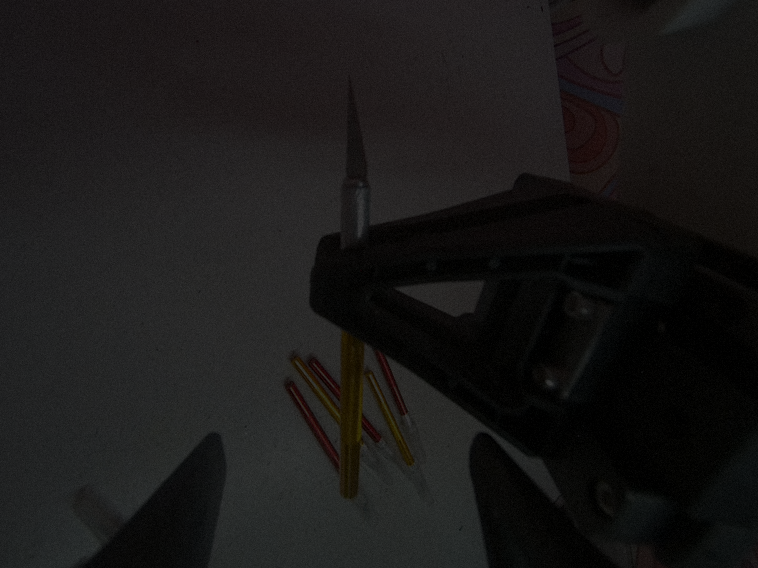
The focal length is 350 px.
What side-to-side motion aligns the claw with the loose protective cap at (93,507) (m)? 0.136 metres to the left
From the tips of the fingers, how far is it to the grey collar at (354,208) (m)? 0.063 metres
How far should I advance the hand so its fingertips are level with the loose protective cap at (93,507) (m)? 0.050 metres
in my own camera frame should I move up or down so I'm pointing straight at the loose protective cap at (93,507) down
